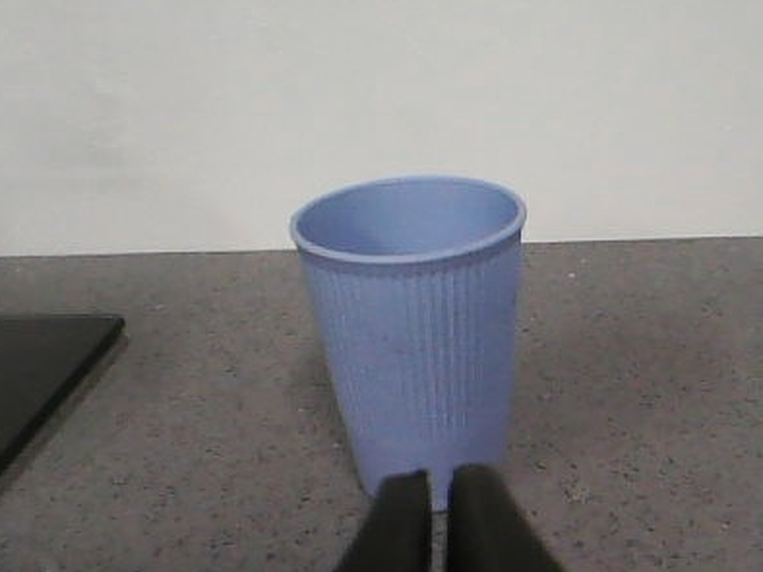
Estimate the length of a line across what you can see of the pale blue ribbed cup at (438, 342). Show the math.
Real size ~ 6.7 cm
Edges: (320, 334), (513, 348)
Size in pixels = sqrt((513 - 320)**2 + (348 - 334)**2) = 194 px
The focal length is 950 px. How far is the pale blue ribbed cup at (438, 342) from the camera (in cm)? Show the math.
Distance from the camera = focal length * real size / size in pixels = 950 * 6.7 / 194 = 32.8 cm
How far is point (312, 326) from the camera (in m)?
0.496
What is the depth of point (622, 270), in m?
0.533
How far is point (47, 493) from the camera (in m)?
0.378
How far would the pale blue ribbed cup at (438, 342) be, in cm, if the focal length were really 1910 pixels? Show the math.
Distance from the camera = focal length * real size / size in pixels = 1910 * 6.7 / 194 = 66.0 cm
